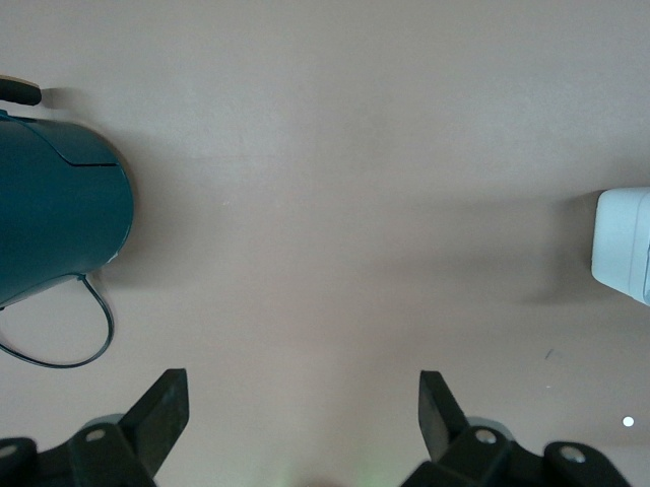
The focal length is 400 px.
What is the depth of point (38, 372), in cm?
65.9
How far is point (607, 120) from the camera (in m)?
0.56
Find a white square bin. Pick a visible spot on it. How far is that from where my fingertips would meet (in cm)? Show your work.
Where the fingertips would meet: pixel (303, 396), depth ≈ 16.4 cm
White square bin: pixel (622, 233), depth ≈ 51.8 cm
Forward = object depth − fingertip depth = 51.8 − 16.4 = 35.4 cm
Right of the fingertips ≈ 40.1 cm
Down from the fingertips ≈ -8.1 cm
Distance = √(forward² + right² + down²) = √(35.4² + 40.1² + (-8.1)²) = 54.1 cm
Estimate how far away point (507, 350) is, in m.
0.63
